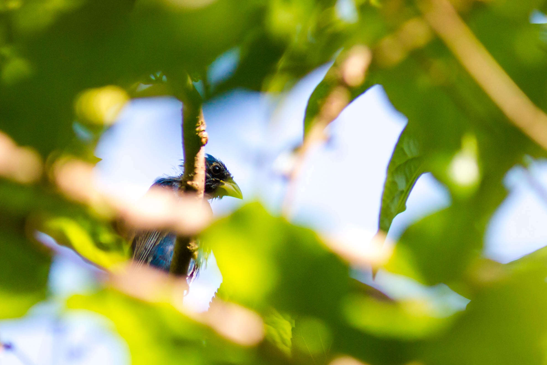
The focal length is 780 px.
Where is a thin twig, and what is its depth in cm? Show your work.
Position in the image: (190, 166)
Edges: (184, 274), (190, 78)
Apparent span = sqrt((190 - 184)^2 + (274 - 78)^2) = 196 px
True span: about 11.0 cm
Distance = focal length * true span / apparent span = 780 * 11.0 / 196 = 43.8 cm
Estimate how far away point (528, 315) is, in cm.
26.4
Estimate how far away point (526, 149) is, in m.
0.292
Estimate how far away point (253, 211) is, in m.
0.269
